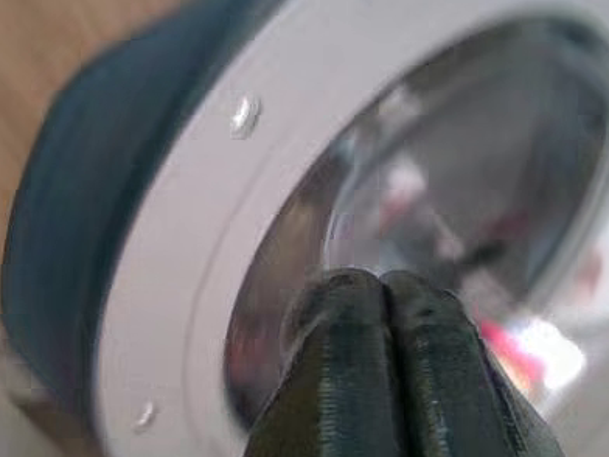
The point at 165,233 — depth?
About 9.9 inches.
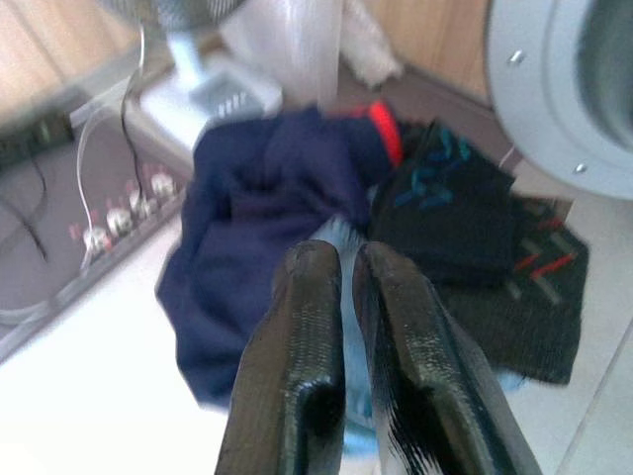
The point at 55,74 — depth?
About 34.1 inches.
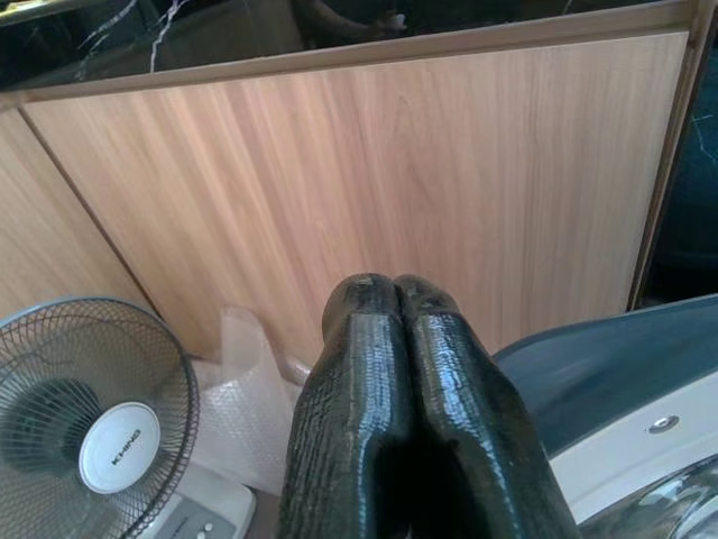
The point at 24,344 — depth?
About 20.3 inches.
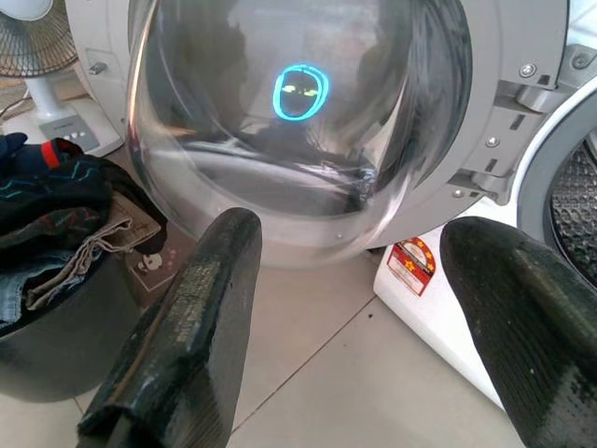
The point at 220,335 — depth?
About 2.4 inches.
